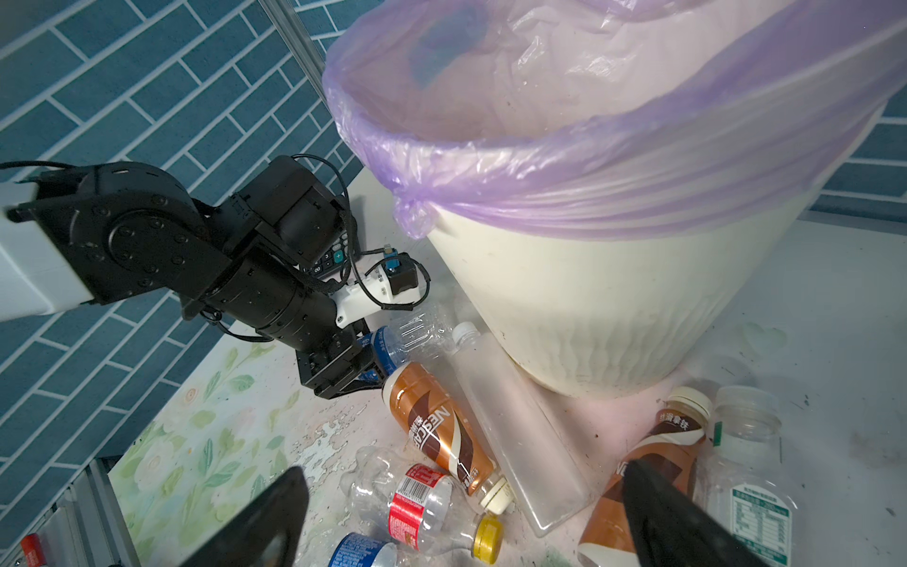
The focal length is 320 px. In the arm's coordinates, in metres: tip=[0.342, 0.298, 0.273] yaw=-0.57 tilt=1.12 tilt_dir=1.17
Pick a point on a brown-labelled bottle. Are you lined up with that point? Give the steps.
Brown-labelled bottle: pixel (657, 442)
Going straight down, the gripper lands at: (545, 519)
Offset right in the picture ~ 0.098 m
Offset up in the picture ~ 0.047 m
Picture right, in the arm's axes = (cos(yaw), sin(yaw)) = (cos(-0.57), sin(-0.57)) = (0.842, -0.540)
Picture up, in the arm's axes = (-sin(yaw), cos(yaw)) = (0.540, 0.842)
Move = offset right * picture right + offset up * picture up = 0.098 * (0.842, -0.540) + 0.047 * (0.540, 0.842) = (0.108, -0.013) m
New position = tip + move = (0.342, 0.298) + (0.108, -0.013) = (0.450, 0.285) m
Length of the move = sqrt(0.108**2 + (-0.013)**2) = 0.109 m
Lined up (within 0.02 m)? 0.109 >= 0.02, so no
